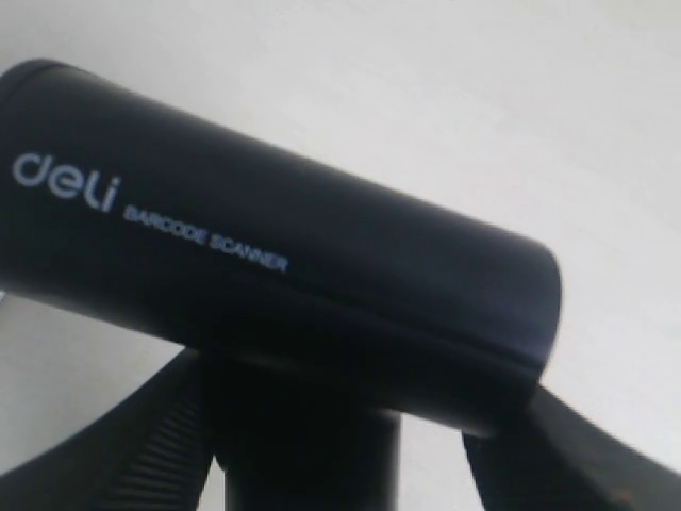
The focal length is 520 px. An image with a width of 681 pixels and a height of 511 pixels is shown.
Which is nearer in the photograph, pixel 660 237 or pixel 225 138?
pixel 225 138

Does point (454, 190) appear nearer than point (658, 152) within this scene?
Yes

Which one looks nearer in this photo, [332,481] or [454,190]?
[332,481]

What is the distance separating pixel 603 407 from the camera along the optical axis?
242mm

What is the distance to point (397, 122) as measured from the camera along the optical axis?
0.246 m

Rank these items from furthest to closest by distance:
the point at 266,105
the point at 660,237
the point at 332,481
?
the point at 660,237 → the point at 266,105 → the point at 332,481

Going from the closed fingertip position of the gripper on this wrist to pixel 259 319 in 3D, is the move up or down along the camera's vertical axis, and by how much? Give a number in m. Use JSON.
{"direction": "up", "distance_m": 0.020}

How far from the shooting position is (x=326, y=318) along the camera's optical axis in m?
0.080

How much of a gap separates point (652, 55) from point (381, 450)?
0.271 m

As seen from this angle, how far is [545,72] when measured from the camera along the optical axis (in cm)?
26.4

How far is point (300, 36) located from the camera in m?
0.245

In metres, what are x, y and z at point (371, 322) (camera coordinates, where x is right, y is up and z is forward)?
(0.005, -0.013, 0.080)

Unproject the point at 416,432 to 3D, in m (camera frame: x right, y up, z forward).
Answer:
(0.033, -0.085, 0.226)

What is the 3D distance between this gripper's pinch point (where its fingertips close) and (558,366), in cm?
15.8

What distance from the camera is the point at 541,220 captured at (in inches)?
9.89

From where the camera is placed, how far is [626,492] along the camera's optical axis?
6.5cm

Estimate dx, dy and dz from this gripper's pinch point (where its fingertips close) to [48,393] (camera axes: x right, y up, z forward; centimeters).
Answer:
(-11.3, -2.7, 8.3)

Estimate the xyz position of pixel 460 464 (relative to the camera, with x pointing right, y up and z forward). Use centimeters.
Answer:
(5.2, -9.9, 22.7)

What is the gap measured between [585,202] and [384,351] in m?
0.210

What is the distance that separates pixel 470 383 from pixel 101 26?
0.223 m

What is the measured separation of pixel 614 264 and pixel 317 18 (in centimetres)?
18.4

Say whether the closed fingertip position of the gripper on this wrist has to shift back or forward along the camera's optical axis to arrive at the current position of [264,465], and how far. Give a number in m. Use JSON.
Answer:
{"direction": "back", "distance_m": 0.021}

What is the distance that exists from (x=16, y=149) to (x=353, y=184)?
0.166 ft

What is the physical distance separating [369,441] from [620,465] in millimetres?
43

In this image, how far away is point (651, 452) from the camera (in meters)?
0.243

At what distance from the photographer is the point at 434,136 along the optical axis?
0.248m

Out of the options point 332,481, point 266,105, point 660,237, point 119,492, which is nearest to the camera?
point 119,492
